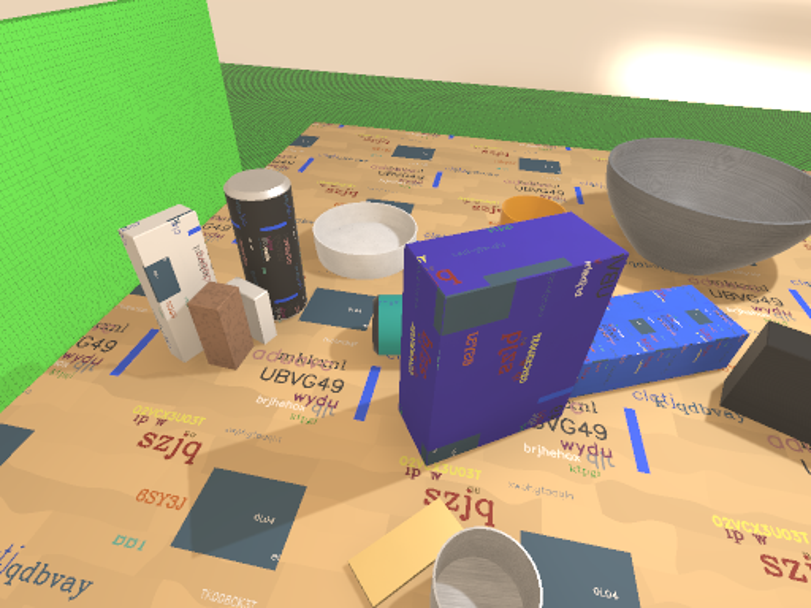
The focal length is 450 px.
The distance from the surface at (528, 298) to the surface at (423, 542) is 6 inches.
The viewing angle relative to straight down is 50 degrees.
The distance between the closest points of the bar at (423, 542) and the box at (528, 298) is 1 inch.
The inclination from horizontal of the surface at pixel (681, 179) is 61 degrees.
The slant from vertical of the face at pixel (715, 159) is 13 degrees.
